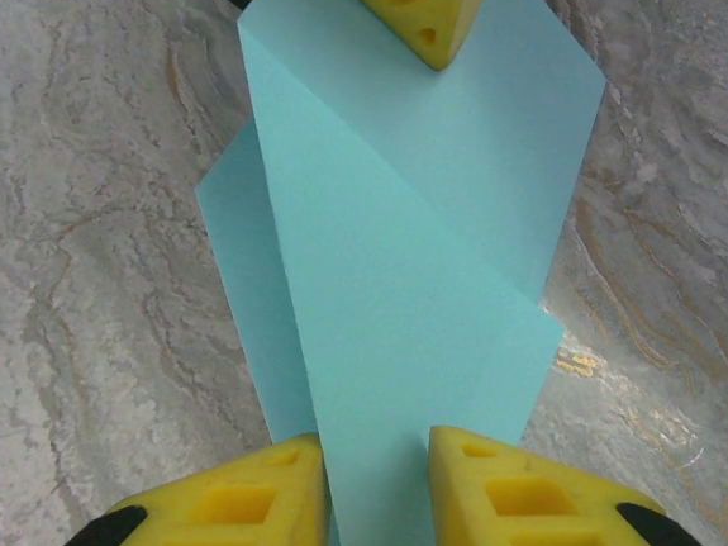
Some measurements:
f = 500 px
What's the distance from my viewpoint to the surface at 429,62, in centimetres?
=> 11.4 centimetres
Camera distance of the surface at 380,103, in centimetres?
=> 10.7 centimetres
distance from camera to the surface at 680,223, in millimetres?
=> 148 millimetres
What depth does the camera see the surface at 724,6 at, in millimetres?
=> 190 millimetres
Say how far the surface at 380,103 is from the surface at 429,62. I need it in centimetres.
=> 1.8 centimetres
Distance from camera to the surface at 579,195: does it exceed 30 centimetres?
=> No
